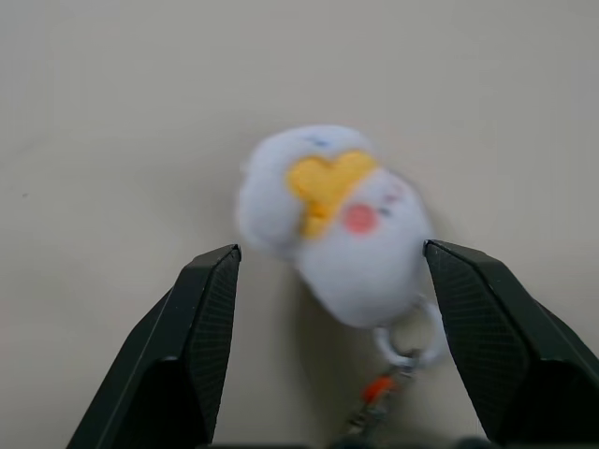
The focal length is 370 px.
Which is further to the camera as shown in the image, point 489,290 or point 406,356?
point 406,356

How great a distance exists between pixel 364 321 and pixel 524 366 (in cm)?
4.5

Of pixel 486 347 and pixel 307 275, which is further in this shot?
pixel 307 275

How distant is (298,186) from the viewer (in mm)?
101

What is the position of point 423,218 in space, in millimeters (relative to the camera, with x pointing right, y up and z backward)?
(39, 1, -110)

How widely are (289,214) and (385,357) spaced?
0.175ft

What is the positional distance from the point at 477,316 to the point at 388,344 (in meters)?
0.042

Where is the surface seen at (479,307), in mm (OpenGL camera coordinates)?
(37, -17, -74)

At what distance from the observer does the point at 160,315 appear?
0.221 feet

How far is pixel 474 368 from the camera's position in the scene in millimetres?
75

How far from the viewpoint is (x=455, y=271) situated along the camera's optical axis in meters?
0.085

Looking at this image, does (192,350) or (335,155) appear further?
(335,155)

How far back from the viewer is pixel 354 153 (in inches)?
4.29

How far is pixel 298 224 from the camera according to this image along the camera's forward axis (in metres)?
0.102

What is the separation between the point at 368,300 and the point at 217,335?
0.042 meters

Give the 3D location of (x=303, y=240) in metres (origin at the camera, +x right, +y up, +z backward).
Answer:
(0.003, -0.005, -0.103)

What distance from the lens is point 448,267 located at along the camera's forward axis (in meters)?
0.088

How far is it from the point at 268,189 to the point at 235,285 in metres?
0.028

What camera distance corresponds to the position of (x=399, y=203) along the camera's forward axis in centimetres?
10.3

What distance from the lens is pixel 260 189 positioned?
0.102m
